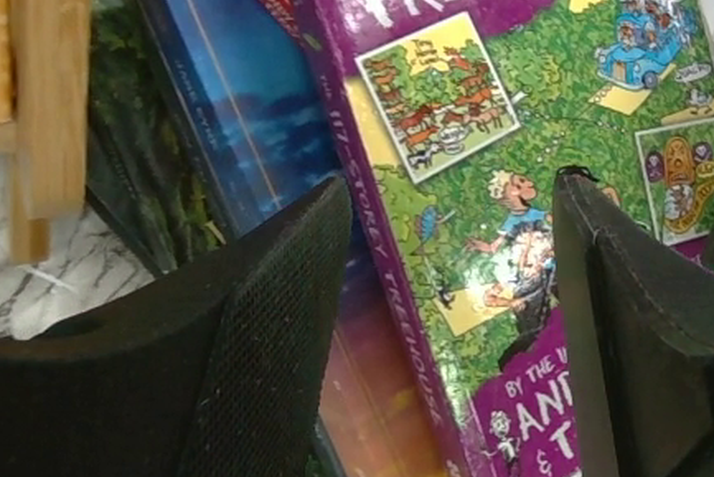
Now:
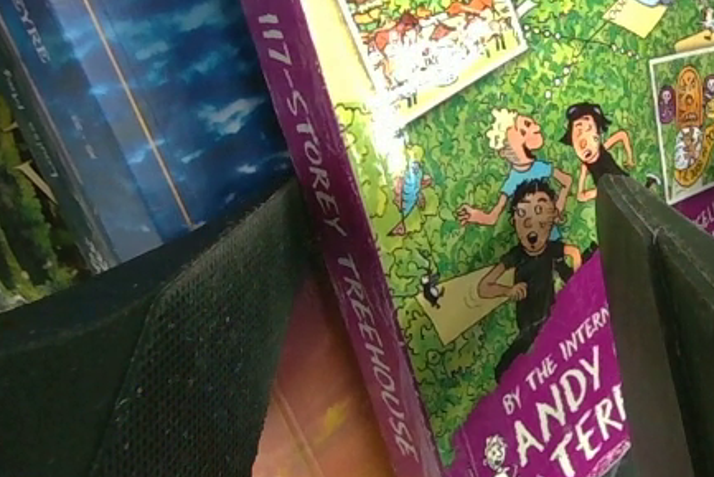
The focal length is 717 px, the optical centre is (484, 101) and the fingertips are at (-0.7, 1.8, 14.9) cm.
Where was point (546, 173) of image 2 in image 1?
[540, 218]
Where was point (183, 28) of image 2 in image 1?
[296, 124]
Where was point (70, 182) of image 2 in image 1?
[232, 228]
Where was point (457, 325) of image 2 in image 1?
[466, 323]
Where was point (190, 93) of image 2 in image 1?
[300, 165]
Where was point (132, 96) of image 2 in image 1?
[263, 168]
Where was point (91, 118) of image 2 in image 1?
[240, 183]
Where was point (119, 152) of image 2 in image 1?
[256, 204]
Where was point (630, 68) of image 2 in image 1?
[616, 139]
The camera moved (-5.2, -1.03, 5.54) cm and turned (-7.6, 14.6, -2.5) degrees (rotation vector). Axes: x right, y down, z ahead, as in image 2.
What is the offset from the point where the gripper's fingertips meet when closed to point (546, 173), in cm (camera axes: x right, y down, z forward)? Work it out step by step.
In image 1: (540, 218)
Lens distortion: small
Corrected for the turn = (540, 218) rotated by (7.6, -14.6, 2.5) degrees = (353, 121)
Shift in x = 353 - 546 = -193 px
Pixels from centre = 353 - 484 = -131 px
Depth = (focal length * move right - pixels from centre * move ahead) / shift = (717 * (-5.2) - (-131) * 5.54) / (-193) = (-3728.4 - (-725.74)) / (-193) = -3002.66 / (-193) = 15.6 cm
Right of the camera = (x - centre x) * depth / focal length = (546 - 484) * 15.6 / 717 = 1.3 cm
Down from the camera = (y - centre y) * depth / focal length = (173 - 101) * 15.6 / 717 = 1.6 cm
Offset = (right, down, depth) - fingertips = (1.3, 1.6, 15.6) - (-0.7, 1.8, 14.9) = (2.0, -0.2, 0.7) cm
Between the fingers? maybe
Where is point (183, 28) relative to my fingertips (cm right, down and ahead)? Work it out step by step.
In image 1: (296, 124)
Lens distortion: small
Corrected for the turn = (296, 124) rotated by (7.6, -14.6, 2.5) degrees = (81, 12)
Shift in x = 81 - 183 = -102 px
Pixels from centre = 81 - 484 = -403 px
Depth = (focal length * move right - pixels from centre * move ahead) / shift = (717 * (-5.2) - (-403) * 5.54) / (-102) = (-3728.4 - (-2232.62)) / (-102) = -1495.78 / (-102) = 14.7 cm
Right of the camera = (x - centre x) * depth / focal length = (183 - 484) * 14.7 / 717 = -6.2 cm
Down from the camera = (y - centre y) * depth / focal length = (28 - 101) * 14.7 / 717 = -1.5 cm
Offset = (right, down, depth) - fingertips = (-6.2, -1.5, 14.7) - (-0.7, 1.8, 14.9) = (-5.5, -3.3, -0.2) cm
Between the fingers? no
